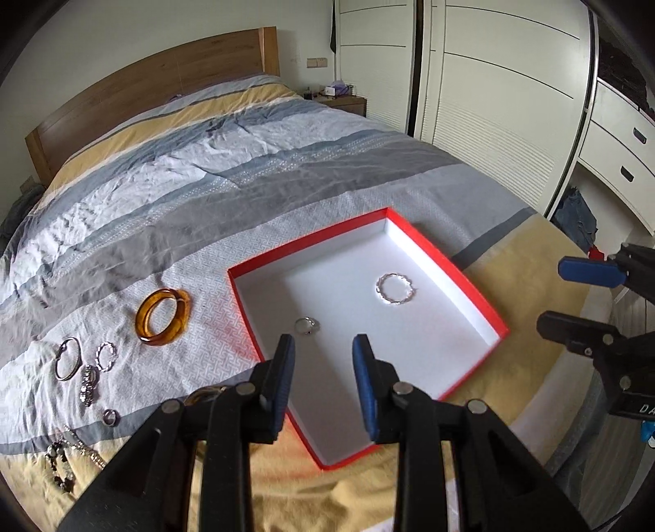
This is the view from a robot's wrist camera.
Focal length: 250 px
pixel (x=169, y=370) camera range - 21 centimeters
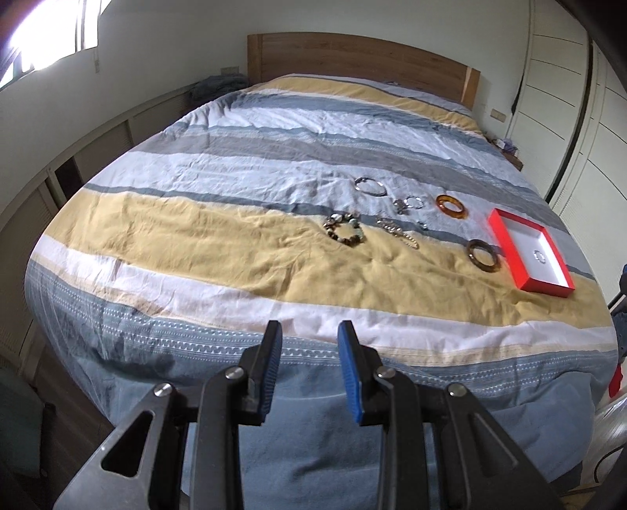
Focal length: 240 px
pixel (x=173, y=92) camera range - 123 centimeters
